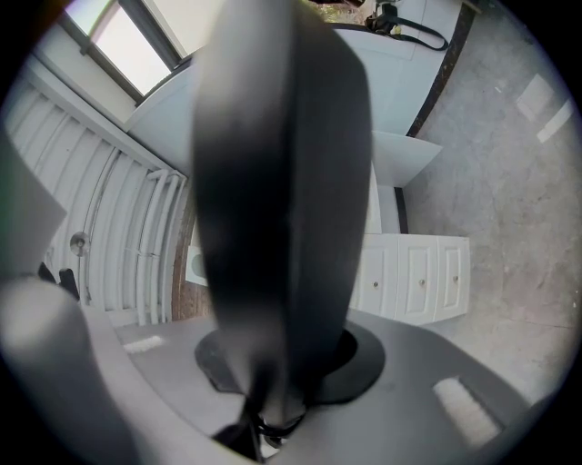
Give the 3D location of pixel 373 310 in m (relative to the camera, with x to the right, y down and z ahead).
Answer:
(0.304, 0.289, 0.437)

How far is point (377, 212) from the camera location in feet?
1.65

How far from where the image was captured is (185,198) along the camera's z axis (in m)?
1.51

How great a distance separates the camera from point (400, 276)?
0.45 meters

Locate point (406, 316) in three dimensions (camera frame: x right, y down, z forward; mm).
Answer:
(458, 335, 412)

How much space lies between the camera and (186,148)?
3.487ft

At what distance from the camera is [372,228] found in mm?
495

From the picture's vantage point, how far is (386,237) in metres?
0.48

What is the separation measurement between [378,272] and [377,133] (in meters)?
0.71

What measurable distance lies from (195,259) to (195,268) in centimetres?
7.4

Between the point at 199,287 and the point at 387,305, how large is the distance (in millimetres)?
1624

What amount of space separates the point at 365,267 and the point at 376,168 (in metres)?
0.79

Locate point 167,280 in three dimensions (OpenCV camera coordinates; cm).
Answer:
(-149.2, 55.8, 127.2)

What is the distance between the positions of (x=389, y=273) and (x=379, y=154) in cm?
73.2

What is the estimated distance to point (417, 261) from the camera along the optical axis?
0.44 meters

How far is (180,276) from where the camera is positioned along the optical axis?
1.33m

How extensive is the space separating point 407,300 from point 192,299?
1838mm

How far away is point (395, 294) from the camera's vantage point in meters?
0.44
